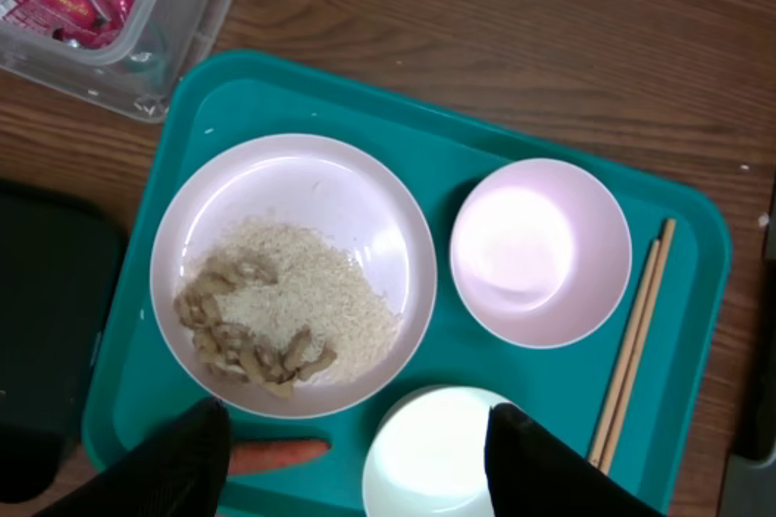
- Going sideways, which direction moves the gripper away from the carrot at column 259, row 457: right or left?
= right
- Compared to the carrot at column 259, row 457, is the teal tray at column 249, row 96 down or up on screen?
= up
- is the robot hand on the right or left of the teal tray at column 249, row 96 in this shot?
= right
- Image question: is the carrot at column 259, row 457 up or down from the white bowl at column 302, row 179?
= down
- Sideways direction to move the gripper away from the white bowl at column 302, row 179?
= right
